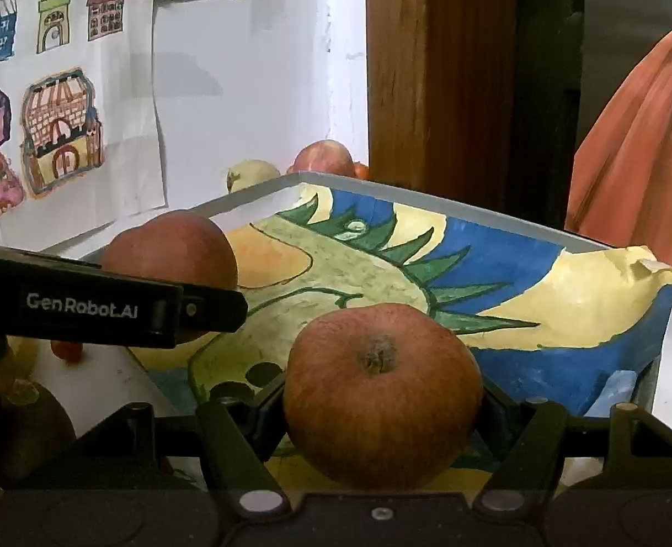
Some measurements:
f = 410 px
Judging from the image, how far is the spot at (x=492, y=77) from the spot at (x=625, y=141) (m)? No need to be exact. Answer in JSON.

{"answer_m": 0.20}

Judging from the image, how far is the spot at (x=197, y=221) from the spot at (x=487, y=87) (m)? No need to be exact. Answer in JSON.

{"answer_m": 0.43}

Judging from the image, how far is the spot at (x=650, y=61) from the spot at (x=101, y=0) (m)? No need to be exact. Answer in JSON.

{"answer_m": 0.61}

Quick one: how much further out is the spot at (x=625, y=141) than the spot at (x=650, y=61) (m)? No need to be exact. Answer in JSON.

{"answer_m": 0.07}

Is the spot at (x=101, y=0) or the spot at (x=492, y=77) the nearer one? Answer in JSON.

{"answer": "spot at (x=101, y=0)"}

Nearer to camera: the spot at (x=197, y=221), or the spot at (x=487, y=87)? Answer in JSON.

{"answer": "spot at (x=197, y=221)"}

